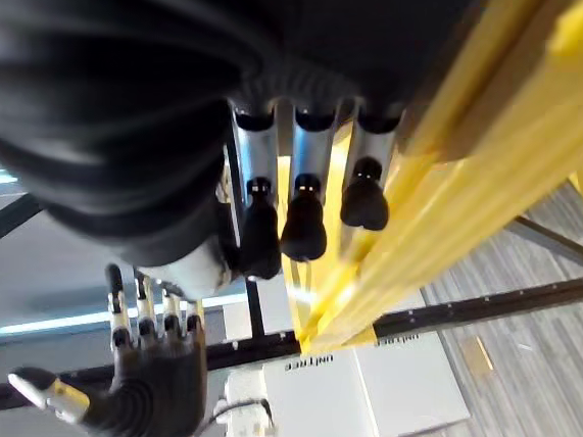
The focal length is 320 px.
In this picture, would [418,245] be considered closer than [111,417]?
Yes

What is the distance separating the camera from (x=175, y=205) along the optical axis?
0.225ft

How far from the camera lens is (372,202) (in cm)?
8.3

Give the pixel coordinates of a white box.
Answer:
[351, 392]

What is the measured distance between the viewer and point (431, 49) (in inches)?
2.58

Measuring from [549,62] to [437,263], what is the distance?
8.7 cm

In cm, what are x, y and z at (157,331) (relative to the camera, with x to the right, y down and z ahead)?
(-10.1, 8.5, 23.2)

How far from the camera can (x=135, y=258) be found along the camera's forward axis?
0.08 meters

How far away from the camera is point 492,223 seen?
0.12 m

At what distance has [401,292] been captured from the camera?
0.530ft

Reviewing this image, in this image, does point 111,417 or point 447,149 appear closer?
point 447,149

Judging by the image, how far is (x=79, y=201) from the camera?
6.0 cm

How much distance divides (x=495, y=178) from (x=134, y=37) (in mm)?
96

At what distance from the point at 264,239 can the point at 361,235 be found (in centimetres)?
4.9

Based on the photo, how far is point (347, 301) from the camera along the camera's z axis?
0.527 ft

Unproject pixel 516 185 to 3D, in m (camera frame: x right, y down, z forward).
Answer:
(0.068, -0.010, 0.104)

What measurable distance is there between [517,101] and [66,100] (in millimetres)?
84

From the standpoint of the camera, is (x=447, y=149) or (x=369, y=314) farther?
(x=369, y=314)
